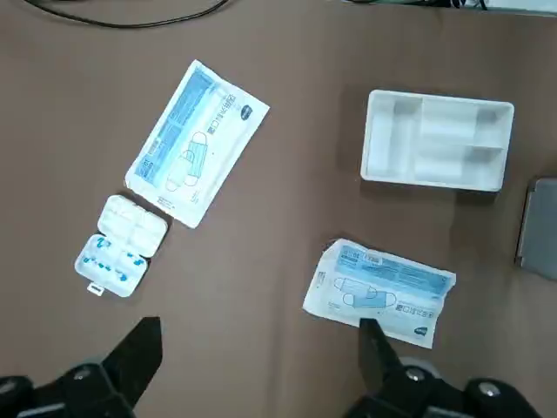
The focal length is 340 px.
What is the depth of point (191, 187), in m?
0.578
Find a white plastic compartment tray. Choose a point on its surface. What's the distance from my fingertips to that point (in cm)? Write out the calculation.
Where the fingertips would meet: pixel (262, 323), depth ≈ 15.6 cm
White plastic compartment tray: pixel (426, 139), depth ≈ 57.6 cm
Forward = object depth − fingertip depth = 57.6 − 15.6 = 42.0 cm
Right of the fingertips ≈ 26.0 cm
Down from the fingertips ≈ -17.7 cm
Total distance = √(forward² + right² + down²) = √(42.0² + 26.0² + (-17.7)²) = 52.5 cm
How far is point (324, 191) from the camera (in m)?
0.586
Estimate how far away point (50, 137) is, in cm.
57.5
